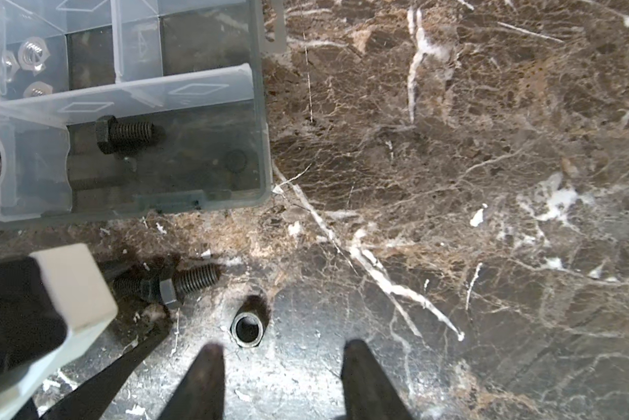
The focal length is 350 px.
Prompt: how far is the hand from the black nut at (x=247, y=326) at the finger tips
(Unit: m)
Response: My estimate: 0.133 metres.

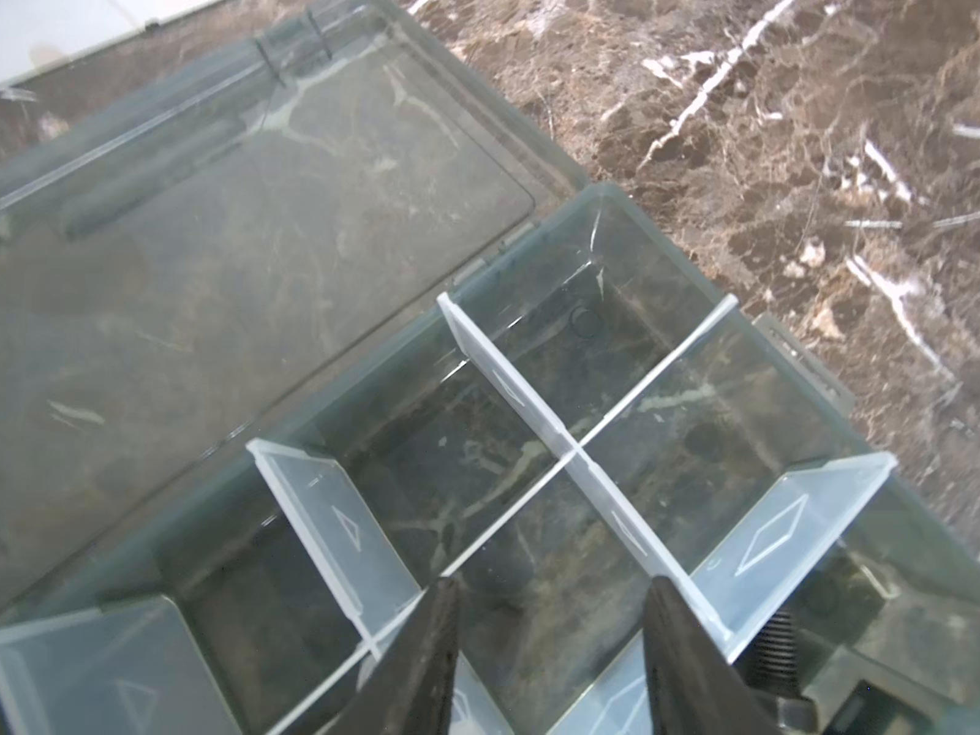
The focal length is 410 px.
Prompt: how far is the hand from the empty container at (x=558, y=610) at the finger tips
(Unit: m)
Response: My estimate: 0.076 metres.

